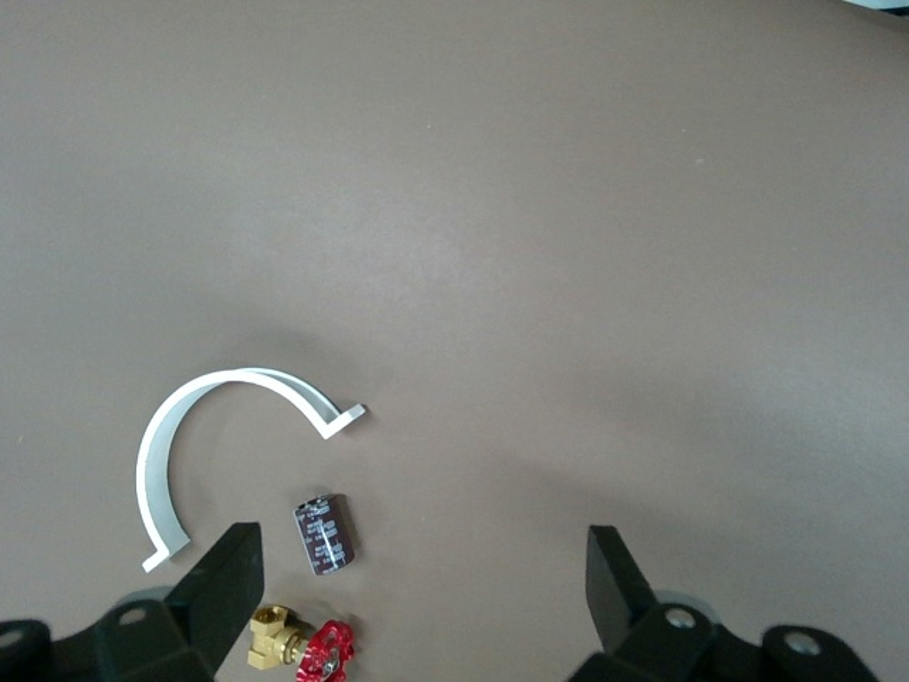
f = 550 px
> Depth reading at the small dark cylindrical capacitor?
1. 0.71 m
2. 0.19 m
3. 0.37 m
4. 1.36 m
3
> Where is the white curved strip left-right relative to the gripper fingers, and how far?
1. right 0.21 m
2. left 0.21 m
2
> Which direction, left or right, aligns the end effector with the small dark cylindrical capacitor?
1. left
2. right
1
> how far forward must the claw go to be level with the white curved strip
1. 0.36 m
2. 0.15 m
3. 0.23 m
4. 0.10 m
3
